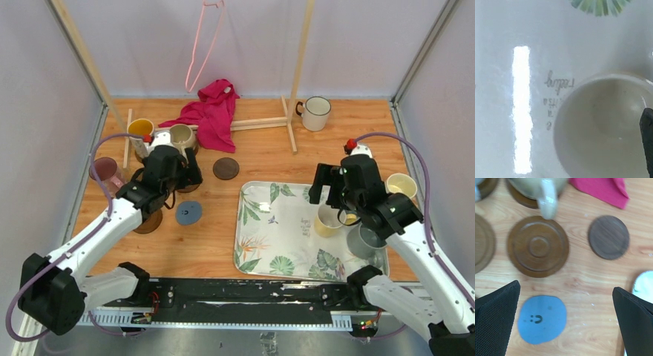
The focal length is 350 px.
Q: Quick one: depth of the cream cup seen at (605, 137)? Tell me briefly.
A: Depth: 25.6 centimetres.
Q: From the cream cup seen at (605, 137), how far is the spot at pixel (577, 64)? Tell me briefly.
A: Best guess: 8.9 centimetres.
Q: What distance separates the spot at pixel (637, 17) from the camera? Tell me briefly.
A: Approximately 30.9 centimetres.
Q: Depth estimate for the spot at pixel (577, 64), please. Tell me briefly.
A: Close to 32.2 centimetres.
